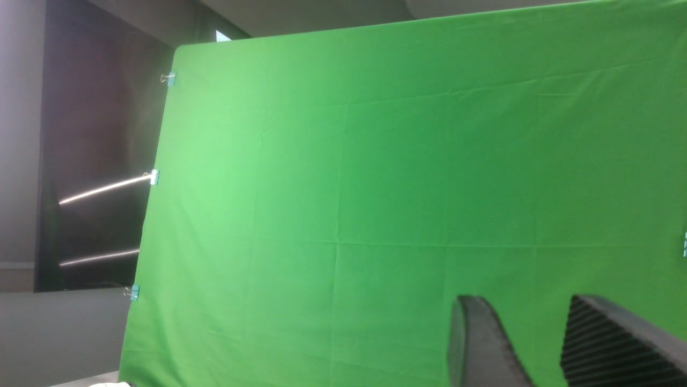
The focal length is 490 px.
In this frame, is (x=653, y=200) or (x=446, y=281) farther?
(x=446, y=281)

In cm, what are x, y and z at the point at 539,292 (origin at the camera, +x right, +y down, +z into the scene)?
(26.1, 12.7, 68.8)

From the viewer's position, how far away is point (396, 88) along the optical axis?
32.89 inches

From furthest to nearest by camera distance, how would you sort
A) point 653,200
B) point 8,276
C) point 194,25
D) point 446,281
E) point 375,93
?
point 194,25 → point 8,276 → point 375,93 → point 446,281 → point 653,200

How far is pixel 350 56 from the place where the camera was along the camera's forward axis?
88.4 centimetres

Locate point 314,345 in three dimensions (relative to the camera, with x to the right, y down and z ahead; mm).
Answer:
(-67, 246, 837)

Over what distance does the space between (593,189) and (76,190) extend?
128.0cm

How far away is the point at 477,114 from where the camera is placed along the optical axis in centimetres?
76.6

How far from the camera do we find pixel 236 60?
1004 mm

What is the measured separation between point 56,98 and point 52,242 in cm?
38.7

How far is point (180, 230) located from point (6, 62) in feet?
2.283

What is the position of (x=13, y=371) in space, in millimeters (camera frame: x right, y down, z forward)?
(-830, 414, 1187)

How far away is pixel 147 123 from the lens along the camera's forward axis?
1.524 metres

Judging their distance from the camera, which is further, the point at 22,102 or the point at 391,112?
the point at 22,102

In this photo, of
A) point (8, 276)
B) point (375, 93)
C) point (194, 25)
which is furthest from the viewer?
point (194, 25)

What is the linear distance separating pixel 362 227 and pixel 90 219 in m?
0.923

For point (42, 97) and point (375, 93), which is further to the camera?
point (42, 97)

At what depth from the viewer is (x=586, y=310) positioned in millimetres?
101

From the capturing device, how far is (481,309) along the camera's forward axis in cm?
10.1

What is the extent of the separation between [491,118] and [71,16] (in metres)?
1.239

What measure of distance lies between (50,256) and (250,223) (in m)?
0.699

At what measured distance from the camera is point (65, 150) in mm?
1329

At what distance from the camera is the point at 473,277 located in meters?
0.733
